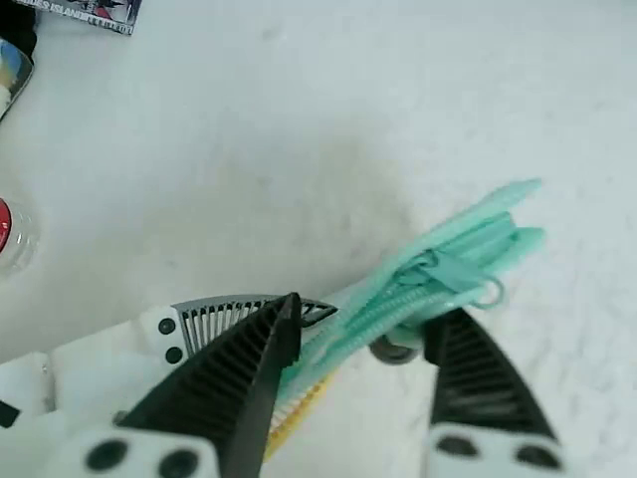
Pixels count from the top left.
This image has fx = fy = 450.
For point 226,175 versus point 590,411, closer to the camera is point 590,411.
The estimated distance from point 398,40 to point 279,38 is 9.7 cm.
The distance between the lens and point 398,40 is 35.5 cm.
In this image, the depth of point 279,38 is roughly 36.9 cm.
Looking at point 183,34 and point 320,411, the camera sits closer to point 320,411.
The camera sees point 422,157 at a depth of 33.3 cm.
distance from point 226,175 to point 320,411 is roughly 18.8 cm
